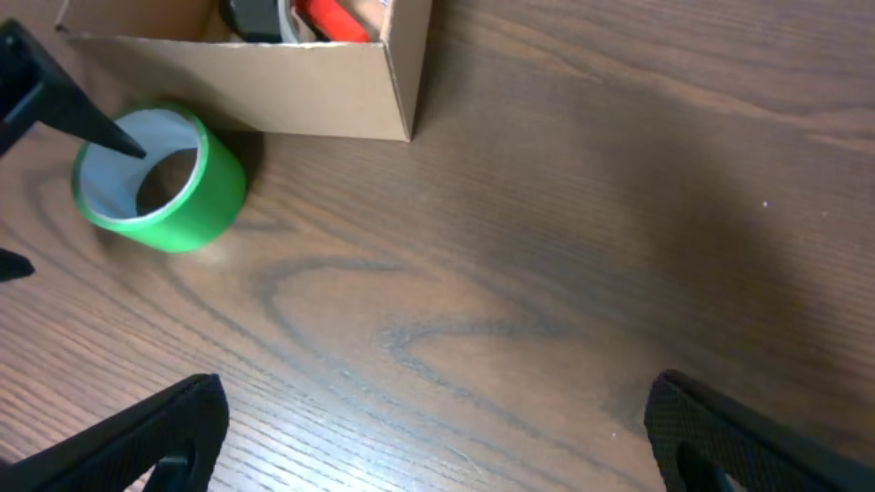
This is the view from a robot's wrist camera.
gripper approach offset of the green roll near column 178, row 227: 18.1 cm
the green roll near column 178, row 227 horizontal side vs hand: left
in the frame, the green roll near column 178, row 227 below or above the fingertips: above
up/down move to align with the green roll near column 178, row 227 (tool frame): down 3.3 cm
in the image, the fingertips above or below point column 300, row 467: above
